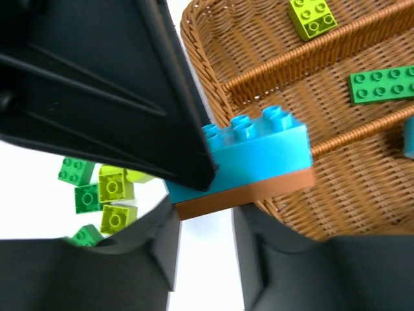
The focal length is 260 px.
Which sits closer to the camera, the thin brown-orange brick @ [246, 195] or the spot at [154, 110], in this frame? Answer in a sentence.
Of the thin brown-orange brick @ [246, 195] and the spot at [154, 110], the lower depth value goes to the spot at [154, 110].
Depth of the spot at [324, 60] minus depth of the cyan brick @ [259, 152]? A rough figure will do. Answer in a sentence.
The spot at [324, 60] is farther from the camera than the cyan brick @ [259, 152] by 0.15 m.
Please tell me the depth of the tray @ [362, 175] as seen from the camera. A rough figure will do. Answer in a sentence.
By my estimate, the tray @ [362, 175] is 0.25 m from the camera.
